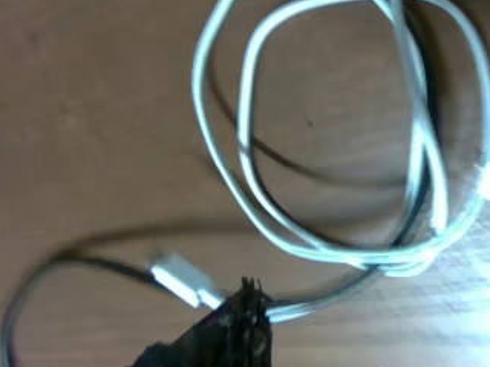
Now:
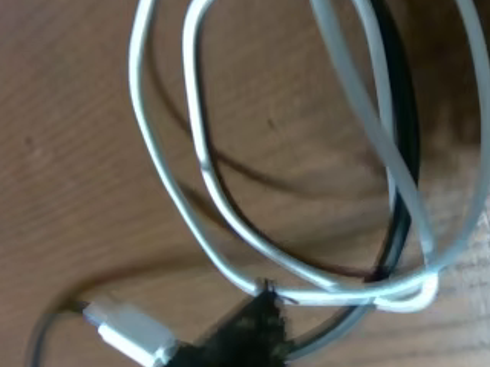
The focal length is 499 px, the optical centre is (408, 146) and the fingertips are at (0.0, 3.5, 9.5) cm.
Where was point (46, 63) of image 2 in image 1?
[102, 47]
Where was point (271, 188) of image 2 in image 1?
[298, 173]
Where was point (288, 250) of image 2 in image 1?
[305, 225]
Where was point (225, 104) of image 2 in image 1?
[270, 104]
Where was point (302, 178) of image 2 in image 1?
[327, 168]
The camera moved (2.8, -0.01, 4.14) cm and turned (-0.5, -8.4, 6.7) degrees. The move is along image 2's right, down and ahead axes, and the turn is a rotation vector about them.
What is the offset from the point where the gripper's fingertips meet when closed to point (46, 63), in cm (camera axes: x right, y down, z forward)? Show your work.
Same point in image 1: (102, 47)
Lens distortion: small
Corrected for the turn = (102, 47) rotated by (0.5, 8.4, -6.7) degrees = (186, 80)
Shift in x = 186 - 46 = 140 px
Pixels from centre = 186 - 408 = -222 px
Depth = (focal length * move right - pixels from centre * move ahead) / shift = (499 * 2.8 - (-222) * 4.14) / 140 = (1397.2 - (-919.08)) / 140 = 2316.28 / 140 = 16.5 cm
Right of the camera ~ -12.1 cm
Down from the camera ~ -2.8 cm
From the fingertips = (right, down, depth) - fingertips = (-12.1, -2.8, 16.5) - (0.0, 3.5, 9.5) = (-12.1, -6.3, 7.0) cm
If I closed now, would that point be between the fingertips? no
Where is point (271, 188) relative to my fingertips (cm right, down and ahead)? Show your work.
Same point in image 1: (298, 173)
Lens distortion: small
Corrected for the turn = (298, 173) rotated by (0.5, 8.4, -6.7) degrees = (376, 176)
Shift in x = 376 - 271 = 105 px
Pixels from centre = 376 - 408 = -32 px
Depth = (focal length * move right - pixels from centre * move ahead) / shift = (499 * 2.8 - (-32) * 4.14) / 105 = (1397.2 - (-132.48)) / 105 = 1529.68 / 105 = 14.6 cm
Right of the camera = (x - centre x) * depth / focal length = (271 - 408) * 14.6 / 499 = -4.0 cm
Down from the camera = (y - centre y) * depth / focal length = (188 - 146) * 14.6 / 499 = 1.2 cm
From the fingertips = (right, down, depth) - fingertips = (-4.0, 1.2, 14.6) - (0.0, 3.5, 9.5) = (-4.0, -2.3, 5.1) cm
If I closed now, would that point be between the fingertips? no
